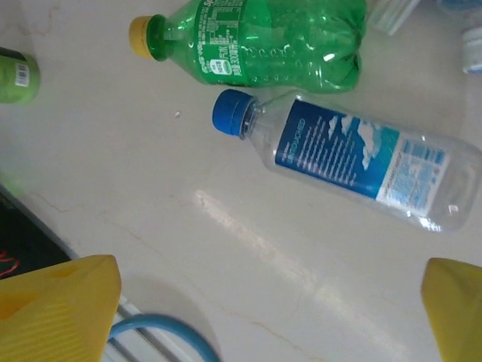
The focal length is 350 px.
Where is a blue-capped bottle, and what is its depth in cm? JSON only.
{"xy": [421, 177], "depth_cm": 18.6}
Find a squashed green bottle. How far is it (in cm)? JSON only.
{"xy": [253, 39], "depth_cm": 20.4}
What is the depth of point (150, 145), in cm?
29.2
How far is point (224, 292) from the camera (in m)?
0.278
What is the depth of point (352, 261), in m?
0.249
